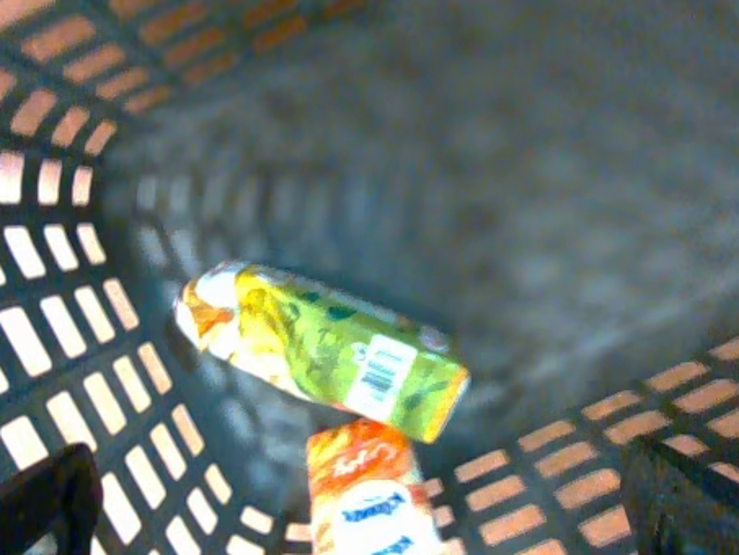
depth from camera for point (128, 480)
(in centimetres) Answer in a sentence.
Point (128, 480) sits 20.7 centimetres from the camera.
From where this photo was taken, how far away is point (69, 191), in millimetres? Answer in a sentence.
The camera is separated from point (69, 191) by 241 millimetres.
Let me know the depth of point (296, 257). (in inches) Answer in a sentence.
Seen from the camera, point (296, 257) lies at a depth of 11.1 inches.
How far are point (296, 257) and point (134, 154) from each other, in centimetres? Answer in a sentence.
Point (134, 154) lies at a distance from point (296, 257) of about 9.7 centimetres.
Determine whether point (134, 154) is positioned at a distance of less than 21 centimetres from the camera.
No
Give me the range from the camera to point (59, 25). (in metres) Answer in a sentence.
The z-distance from the camera to point (59, 25) is 0.170 metres.
